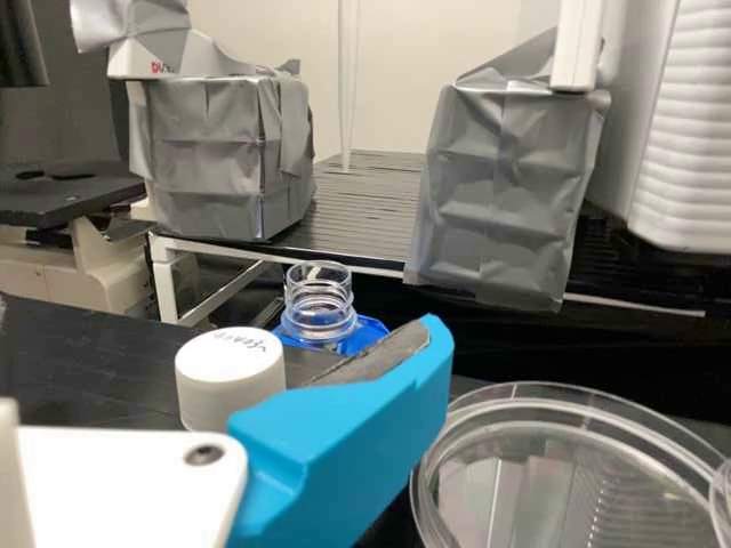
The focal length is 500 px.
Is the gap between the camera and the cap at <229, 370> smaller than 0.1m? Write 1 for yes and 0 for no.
0

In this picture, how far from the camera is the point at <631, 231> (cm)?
27.8cm

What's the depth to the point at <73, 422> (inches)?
7.3in

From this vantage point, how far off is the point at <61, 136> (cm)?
107.1cm

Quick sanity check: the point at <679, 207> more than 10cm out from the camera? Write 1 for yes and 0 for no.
1

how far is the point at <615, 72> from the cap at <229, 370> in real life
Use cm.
28.6cm

